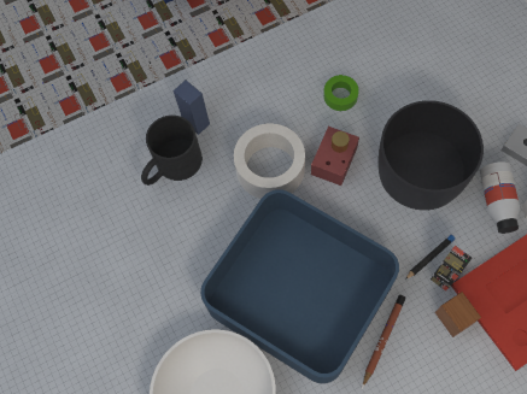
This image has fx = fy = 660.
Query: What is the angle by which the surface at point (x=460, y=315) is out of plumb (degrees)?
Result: About 89°
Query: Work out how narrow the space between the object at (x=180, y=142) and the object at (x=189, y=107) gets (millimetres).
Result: About 15 mm
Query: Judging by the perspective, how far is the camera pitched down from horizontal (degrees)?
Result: About 67°
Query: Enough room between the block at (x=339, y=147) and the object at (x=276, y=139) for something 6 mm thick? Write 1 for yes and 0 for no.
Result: 1
